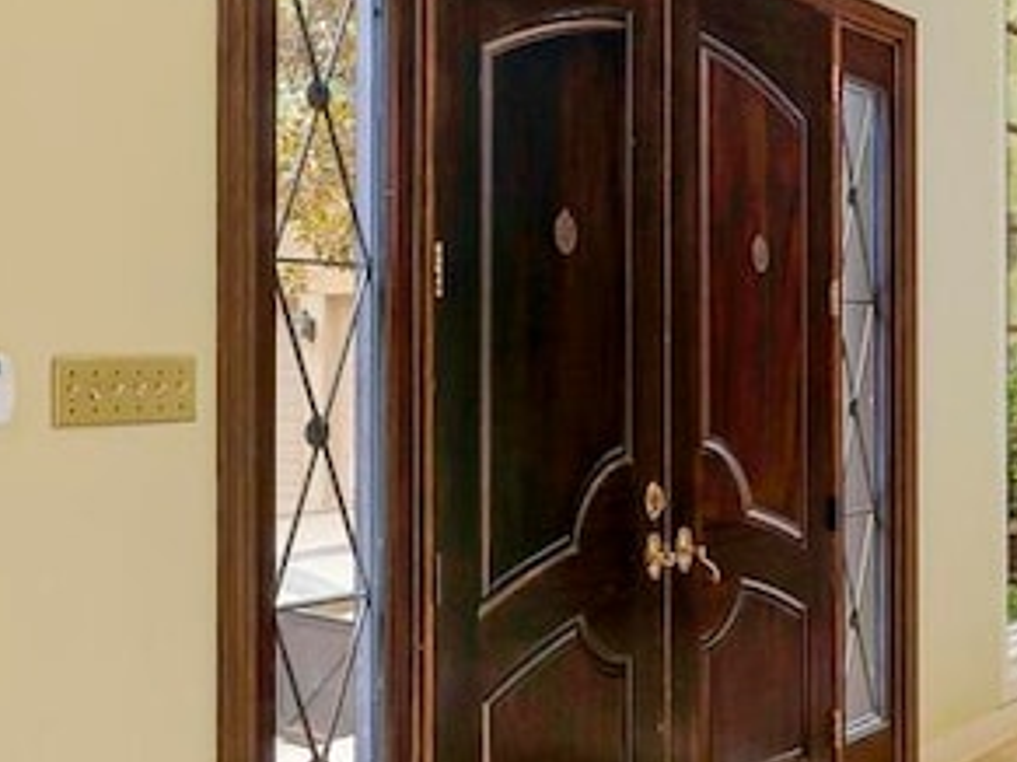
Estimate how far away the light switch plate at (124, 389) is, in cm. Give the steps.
Edge pixels: (49, 394), (198, 390)
Actual size ≈ 22.5 cm
Size in pixels = √((198 − 49)² + (394 − 390)²) = 149 px
Focal length ≈ 1610 px
Depth = focal length × actual size / size in pixels = 1610 × 22.5 / 149 = 243.1 cm
